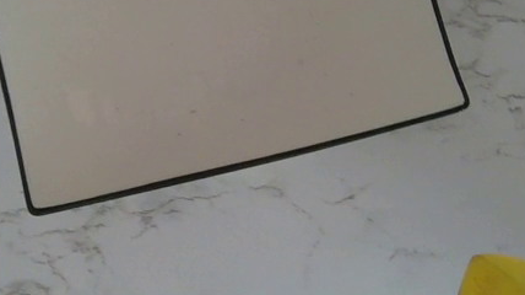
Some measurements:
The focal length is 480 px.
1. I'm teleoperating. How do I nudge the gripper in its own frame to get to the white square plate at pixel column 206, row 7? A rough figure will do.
Left by 1cm, up by 0cm, forward by 18cm
